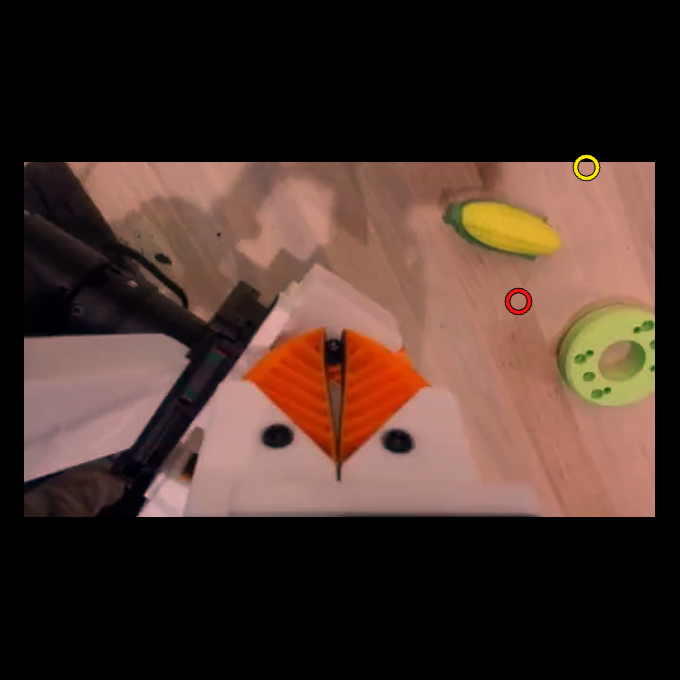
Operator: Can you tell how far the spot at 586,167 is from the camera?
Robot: around 34.4 cm
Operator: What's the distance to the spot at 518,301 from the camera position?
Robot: around 38.1 cm
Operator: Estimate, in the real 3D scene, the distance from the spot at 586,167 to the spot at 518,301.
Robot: around 11.5 cm
